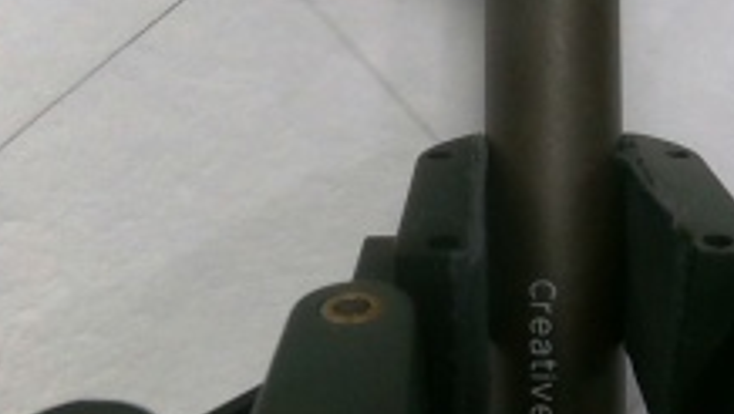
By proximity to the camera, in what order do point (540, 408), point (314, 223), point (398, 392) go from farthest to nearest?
1. point (314, 223)
2. point (540, 408)
3. point (398, 392)

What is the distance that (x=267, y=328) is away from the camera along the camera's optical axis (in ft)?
0.367

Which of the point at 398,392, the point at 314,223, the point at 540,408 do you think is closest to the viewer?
the point at 398,392

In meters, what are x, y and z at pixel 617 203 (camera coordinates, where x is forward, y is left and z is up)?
(0.093, -0.033, 0.001)

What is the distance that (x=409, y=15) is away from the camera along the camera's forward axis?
0.117 meters

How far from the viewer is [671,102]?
11.1 cm

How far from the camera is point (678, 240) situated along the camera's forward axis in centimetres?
7.3

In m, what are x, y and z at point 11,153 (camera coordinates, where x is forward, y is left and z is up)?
(0.119, 0.051, 0.007)

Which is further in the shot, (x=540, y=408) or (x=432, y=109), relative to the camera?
(x=432, y=109)

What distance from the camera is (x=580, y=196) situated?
0.299 ft

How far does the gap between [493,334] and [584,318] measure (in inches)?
0.48

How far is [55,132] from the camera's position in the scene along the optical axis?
11.9 cm

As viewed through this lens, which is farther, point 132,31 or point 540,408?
point 132,31

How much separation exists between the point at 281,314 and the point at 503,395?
37 mm

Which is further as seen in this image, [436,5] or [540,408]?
[436,5]

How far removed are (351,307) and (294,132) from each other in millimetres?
44

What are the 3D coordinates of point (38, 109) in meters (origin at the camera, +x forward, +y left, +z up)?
(0.120, 0.048, 0.014)

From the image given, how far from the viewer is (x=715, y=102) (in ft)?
0.362

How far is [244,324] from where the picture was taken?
0.112 meters

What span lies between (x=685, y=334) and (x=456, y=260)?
2.6cm

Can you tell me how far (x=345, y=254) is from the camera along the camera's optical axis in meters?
0.112

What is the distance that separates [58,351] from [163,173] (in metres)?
0.030
